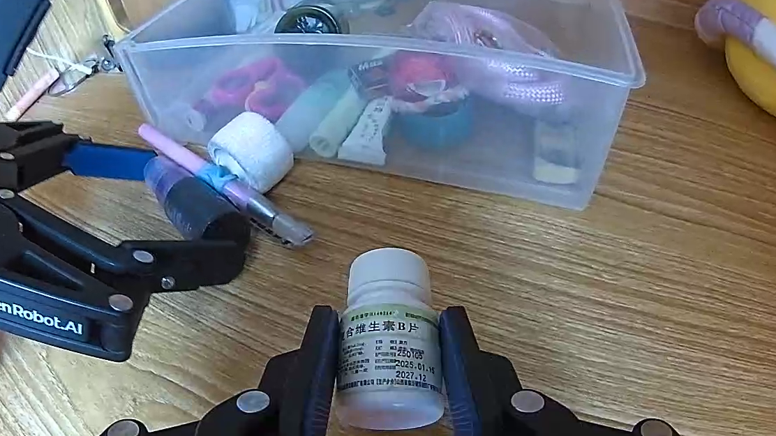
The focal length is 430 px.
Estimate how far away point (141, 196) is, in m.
0.224
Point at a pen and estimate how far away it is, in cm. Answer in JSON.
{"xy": [247, 200], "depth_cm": 18.9}
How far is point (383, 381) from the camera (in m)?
0.100
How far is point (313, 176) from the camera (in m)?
0.217
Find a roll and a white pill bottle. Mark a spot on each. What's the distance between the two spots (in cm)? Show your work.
Roll: pixel (247, 146), depth ≈ 18.8 cm
White pill bottle: pixel (391, 370), depth ≈ 10.2 cm
Gap across the image ≈ 9.4 cm
Depth gap = 18.8 − 10.2 = 8.6 cm
Total distance = √(gap across the image² + depth gap²) = √(9.4² + 8.6²) = 12.7 cm
